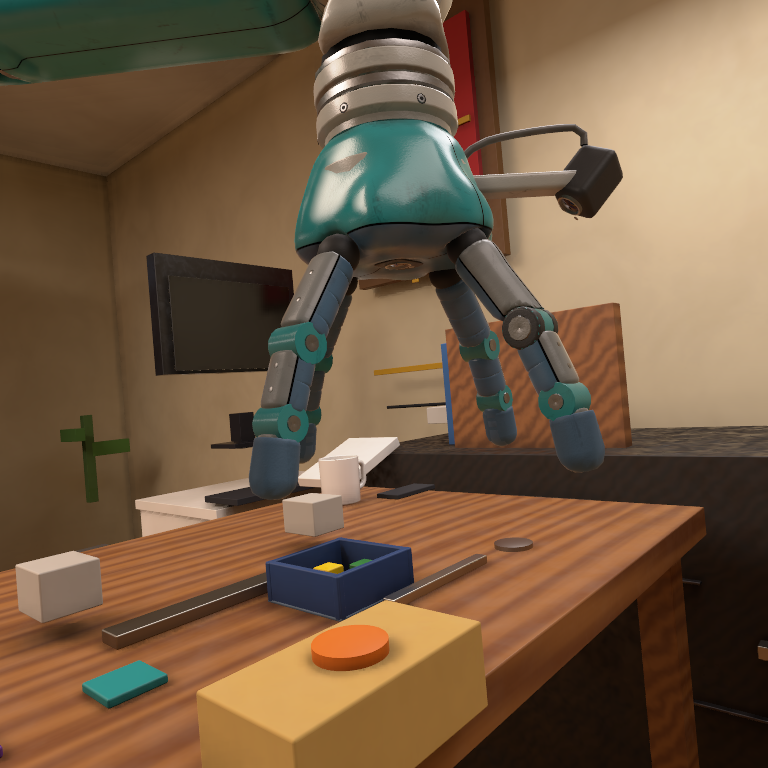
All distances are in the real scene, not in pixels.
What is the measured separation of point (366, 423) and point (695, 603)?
5.592ft

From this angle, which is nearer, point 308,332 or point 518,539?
point 308,332

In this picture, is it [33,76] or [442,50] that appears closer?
[442,50]

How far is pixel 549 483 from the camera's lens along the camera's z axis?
49.32 inches

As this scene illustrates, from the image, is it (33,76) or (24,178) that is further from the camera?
(24,178)

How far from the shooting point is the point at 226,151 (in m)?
3.24

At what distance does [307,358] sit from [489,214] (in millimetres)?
92

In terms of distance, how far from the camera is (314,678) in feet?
1.15

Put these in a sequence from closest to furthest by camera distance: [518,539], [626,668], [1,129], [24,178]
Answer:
1. [518,539]
2. [626,668]
3. [1,129]
4. [24,178]

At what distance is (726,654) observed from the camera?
1.04 metres

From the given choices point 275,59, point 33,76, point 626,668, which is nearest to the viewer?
point 33,76

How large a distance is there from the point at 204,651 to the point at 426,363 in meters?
1.91

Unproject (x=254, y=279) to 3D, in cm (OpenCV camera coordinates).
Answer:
(-46.1, -37.2, 211.1)

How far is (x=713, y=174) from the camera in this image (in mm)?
1691

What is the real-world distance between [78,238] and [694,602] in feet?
13.81

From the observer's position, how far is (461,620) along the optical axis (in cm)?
42.0

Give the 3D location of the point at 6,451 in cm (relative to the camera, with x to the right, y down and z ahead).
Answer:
(-231.2, 41.3, 363.4)

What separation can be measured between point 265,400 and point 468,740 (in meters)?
0.36

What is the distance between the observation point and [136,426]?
160.74 inches

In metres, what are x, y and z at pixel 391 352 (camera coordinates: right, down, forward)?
(0.032, -0.134, 2.522)

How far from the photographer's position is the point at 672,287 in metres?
1.78

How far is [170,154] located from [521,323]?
12.894 feet

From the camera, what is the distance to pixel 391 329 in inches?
99.06
